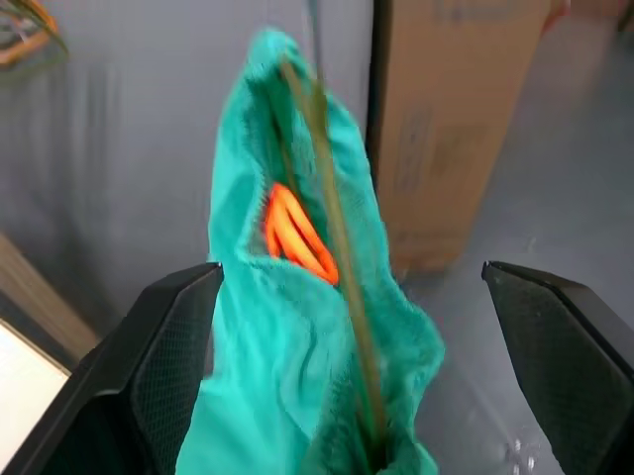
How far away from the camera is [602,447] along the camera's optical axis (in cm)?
6.4

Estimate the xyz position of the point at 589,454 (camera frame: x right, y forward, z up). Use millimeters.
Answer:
(49, 68, -39)

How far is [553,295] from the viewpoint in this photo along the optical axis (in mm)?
78

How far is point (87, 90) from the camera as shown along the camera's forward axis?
1.713 feet

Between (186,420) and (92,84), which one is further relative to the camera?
(92,84)

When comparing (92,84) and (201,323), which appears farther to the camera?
(92,84)

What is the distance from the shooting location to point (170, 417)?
0.07 meters

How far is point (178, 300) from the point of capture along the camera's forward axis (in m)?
0.08

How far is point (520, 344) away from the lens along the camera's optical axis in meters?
0.09

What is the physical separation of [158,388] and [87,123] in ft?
2.01

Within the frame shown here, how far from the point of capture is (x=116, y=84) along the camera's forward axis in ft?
1.73

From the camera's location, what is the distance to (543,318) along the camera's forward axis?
0.265 ft

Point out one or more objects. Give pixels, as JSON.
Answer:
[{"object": "orange tag", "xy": [296, 235]}, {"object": "wire hanger", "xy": [337, 257]}]

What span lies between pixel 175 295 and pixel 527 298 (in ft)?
0.25

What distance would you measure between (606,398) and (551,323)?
17mm

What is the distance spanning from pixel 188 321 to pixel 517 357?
0.252 ft

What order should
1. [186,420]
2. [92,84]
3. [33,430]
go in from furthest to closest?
[92,84]
[186,420]
[33,430]

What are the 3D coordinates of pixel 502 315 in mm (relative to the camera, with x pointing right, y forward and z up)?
(50, 101, -20)
